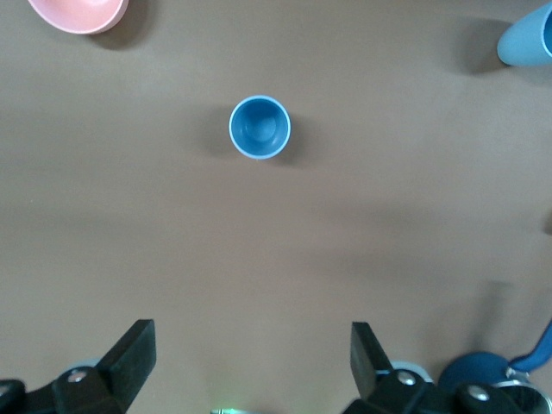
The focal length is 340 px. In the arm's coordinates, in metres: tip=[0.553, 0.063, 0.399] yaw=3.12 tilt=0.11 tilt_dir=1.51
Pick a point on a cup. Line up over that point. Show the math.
Cup: pixel (260, 125)
Spot straight below the gripper: (270, 189)
Offset right in the picture ≈ -0.013 m
Offset up in the picture ≈ 0.104 m
Picture right, in the arm's axes = (cos(yaw), sin(yaw)) = (cos(3.12), sin(3.12)) = (-1.000, 0.022)
Picture up, in the arm's axes = (-sin(yaw), cos(yaw)) = (-0.022, -1.000)
Move = offset right × picture right + offset up × picture up = -0.013 × (-1.000, 0.022) + 0.104 × (-0.022, -1.000) = (0.011, -0.104) m
New position = tip + move = (0.553, 0.063) + (0.011, -0.104) = (0.564, -0.041) m
Distance to move = √(0.011² + (-0.104)²) = 0.105 m
Already lined up (within 0.02 m)? 0.105 ≥ 0.02, so no
